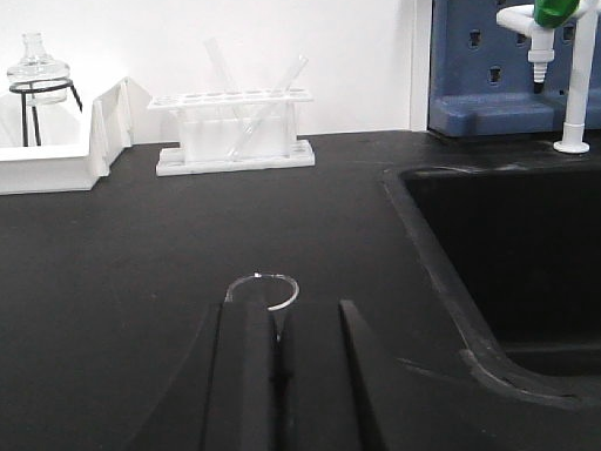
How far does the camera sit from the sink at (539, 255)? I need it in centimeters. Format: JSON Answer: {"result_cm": 76.4}
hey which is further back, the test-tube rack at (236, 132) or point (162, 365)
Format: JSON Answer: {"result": "test-tube rack at (236, 132)"}
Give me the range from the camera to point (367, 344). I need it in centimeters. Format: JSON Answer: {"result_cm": 10.5}
